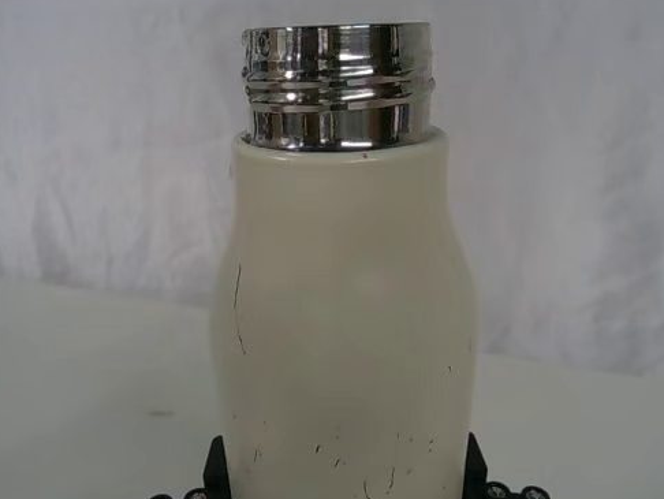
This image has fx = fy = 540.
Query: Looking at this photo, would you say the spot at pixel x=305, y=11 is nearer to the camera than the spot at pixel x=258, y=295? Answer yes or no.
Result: no
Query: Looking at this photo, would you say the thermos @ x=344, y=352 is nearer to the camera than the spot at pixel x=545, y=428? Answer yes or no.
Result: yes
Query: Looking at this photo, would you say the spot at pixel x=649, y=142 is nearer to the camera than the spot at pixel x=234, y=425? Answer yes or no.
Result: no
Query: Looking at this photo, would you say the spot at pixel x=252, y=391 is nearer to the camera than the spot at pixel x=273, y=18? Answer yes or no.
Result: yes
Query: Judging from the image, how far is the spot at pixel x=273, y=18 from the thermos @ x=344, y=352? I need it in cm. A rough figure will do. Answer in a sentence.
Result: A straight line from the spot at pixel x=273, y=18 to the thermos @ x=344, y=352 would be 44 centimeters long.
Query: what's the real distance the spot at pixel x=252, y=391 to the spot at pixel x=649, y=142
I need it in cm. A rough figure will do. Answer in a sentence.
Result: A straight line from the spot at pixel x=252, y=391 to the spot at pixel x=649, y=142 would be 43 centimeters long.
